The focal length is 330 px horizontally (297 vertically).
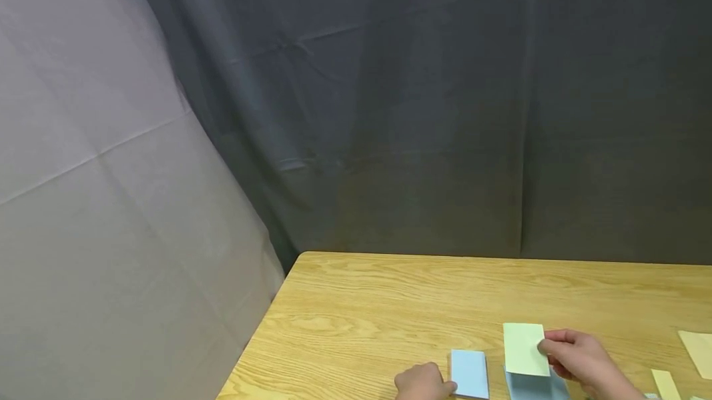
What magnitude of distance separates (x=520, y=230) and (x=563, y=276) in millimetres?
119

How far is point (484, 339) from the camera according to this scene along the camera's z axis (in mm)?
582

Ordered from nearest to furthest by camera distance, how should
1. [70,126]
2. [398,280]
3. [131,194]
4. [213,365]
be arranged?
[70,126] < [131,194] < [213,365] < [398,280]

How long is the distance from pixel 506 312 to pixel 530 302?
48 mm

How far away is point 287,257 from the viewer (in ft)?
3.018

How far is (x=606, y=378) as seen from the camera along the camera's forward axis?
0.377 m

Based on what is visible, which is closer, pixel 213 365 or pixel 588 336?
pixel 588 336

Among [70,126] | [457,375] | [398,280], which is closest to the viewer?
[70,126]

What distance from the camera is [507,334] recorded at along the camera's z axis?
19.32 inches

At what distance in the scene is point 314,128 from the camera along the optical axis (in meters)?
0.667

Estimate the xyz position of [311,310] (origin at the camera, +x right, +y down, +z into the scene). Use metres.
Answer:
(-0.101, 0.280, 0.729)

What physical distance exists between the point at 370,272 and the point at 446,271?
0.564ft

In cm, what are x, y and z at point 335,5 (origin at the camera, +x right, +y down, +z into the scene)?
(-3.3, -33.1, 51.3)

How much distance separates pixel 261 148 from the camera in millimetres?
725

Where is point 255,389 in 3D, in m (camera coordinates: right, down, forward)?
(-0.194, 0.405, 0.599)

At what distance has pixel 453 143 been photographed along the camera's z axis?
601mm

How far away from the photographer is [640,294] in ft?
1.966

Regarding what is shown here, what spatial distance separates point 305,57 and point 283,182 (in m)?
0.311

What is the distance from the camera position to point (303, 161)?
2.371 feet

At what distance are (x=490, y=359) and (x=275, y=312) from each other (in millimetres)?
459

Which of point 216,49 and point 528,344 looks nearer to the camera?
point 528,344

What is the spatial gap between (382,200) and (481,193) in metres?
0.197
